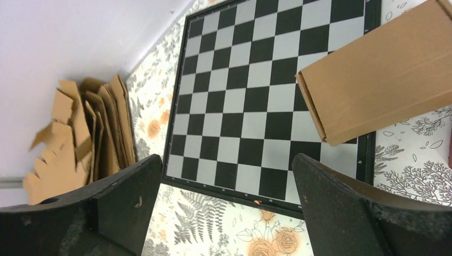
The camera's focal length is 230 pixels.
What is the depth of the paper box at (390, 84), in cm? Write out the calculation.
Real span ~ 8.7 cm
Edge pixels: (369, 32), (405, 118)
Apparent span = sqrt((405 - 369)**2 + (118 - 32)**2) = 93 px
Distance = focal length * real span / apparent span = 230 * 8.7 / 93 = 21.5 cm
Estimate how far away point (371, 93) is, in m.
0.209
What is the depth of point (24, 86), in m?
0.517
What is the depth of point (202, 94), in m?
0.377
